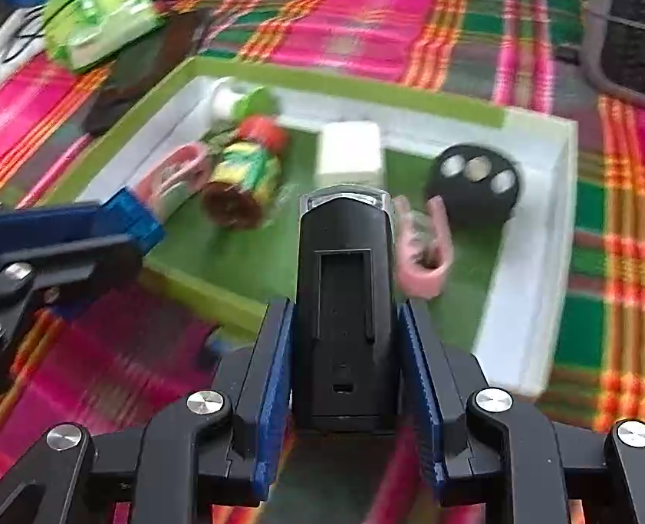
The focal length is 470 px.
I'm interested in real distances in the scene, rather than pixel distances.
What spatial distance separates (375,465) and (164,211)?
161 mm

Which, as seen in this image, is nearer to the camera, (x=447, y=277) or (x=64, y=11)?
(x=447, y=277)

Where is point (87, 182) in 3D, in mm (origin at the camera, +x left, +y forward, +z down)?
(132, 237, -40)

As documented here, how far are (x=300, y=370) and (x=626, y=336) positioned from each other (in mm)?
155

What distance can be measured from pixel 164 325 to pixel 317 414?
12.8cm

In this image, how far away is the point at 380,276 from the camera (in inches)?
4.50

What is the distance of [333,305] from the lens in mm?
113

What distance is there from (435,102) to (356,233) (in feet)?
0.48

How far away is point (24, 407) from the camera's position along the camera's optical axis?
19.0cm

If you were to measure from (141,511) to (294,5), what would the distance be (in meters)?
0.41

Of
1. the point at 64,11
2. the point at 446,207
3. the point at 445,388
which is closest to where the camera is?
the point at 445,388

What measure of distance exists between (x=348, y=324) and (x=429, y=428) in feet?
0.12

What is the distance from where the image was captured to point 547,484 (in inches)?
2.36

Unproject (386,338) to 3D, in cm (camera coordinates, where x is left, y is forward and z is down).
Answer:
(-1.5, 10.9, 1.8)

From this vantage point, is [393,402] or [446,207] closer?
[393,402]

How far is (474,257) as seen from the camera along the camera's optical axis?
212mm

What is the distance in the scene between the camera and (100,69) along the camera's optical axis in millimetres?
359

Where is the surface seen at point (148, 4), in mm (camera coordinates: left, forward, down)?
(158, 351, -220)

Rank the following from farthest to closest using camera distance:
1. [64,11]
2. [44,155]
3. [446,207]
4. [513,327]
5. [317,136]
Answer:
[64,11] > [44,155] > [317,136] > [446,207] > [513,327]

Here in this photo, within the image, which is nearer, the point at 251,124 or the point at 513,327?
the point at 513,327

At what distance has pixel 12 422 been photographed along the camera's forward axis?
18.5 cm

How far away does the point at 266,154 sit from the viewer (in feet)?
0.75

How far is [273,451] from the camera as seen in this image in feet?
0.27
